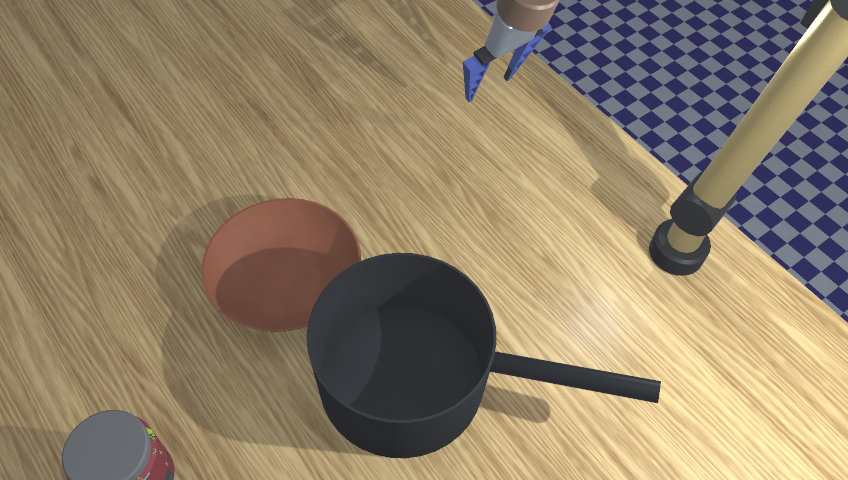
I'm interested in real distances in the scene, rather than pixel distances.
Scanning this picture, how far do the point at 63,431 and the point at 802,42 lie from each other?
0.857 m

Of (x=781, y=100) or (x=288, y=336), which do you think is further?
(x=288, y=336)

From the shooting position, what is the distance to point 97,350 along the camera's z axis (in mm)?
911

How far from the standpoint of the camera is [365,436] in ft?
2.650

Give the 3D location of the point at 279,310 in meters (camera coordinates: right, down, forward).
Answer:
(-0.178, 0.087, 0.943)

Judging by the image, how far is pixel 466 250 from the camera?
3.299ft

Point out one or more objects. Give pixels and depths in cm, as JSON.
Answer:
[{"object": "bowl", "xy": [276, 262], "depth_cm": 98.2}]

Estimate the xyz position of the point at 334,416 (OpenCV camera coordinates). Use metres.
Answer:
(-0.096, 0.190, 0.823)

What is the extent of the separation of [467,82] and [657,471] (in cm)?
51.7

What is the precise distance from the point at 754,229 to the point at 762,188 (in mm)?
140

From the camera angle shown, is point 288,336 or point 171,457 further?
point 288,336

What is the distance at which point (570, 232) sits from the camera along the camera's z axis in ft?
3.368

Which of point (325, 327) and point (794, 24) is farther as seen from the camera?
point (794, 24)

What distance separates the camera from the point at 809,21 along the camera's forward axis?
2.309 meters

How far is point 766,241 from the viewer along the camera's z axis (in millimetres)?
1879

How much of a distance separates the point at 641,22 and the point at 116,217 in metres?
1.801

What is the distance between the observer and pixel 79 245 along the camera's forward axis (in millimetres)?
993

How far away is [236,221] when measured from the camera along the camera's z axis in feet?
3.209
